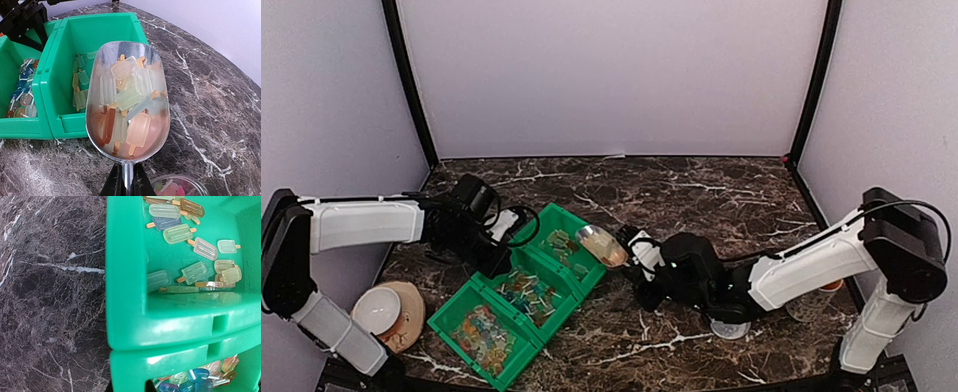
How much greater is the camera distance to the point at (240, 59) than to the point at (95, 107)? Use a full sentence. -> In this image, the point at (240, 59) is behind the point at (95, 107) by roughly 271 millimeters.
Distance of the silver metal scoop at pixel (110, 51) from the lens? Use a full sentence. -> Measured from the camera, the silver metal scoop at pixel (110, 51) is 120 millimeters away.
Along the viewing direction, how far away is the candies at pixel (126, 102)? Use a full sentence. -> Looking through the camera, the candies at pixel (126, 102) is about 102 millimeters away.
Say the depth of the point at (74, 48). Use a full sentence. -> The point at (74, 48) appears at a camera distance of 229 millimeters.
